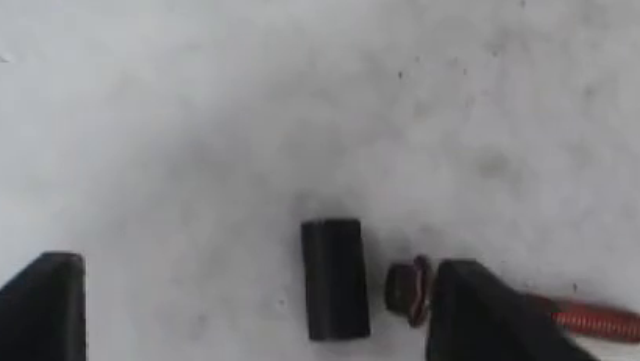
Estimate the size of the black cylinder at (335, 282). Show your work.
True size ≈ 3.3 cm
Edges: (330, 220), (340, 340)
Apparent size = √((340 − 330)² + (340 − 220)²) = 120 px
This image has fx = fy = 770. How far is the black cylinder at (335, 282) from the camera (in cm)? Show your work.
Depth = focal length × true size ÷ apparent size = 770 × 3.3 ÷ 120 = 21.2 cm
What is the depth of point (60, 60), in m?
0.252
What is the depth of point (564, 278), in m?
0.237
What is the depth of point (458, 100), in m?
0.251
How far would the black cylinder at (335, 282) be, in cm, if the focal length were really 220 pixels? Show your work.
Depth = focal length × true size ÷ apparent size = 220 × 3.3 ÷ 120 = 6.0 cm
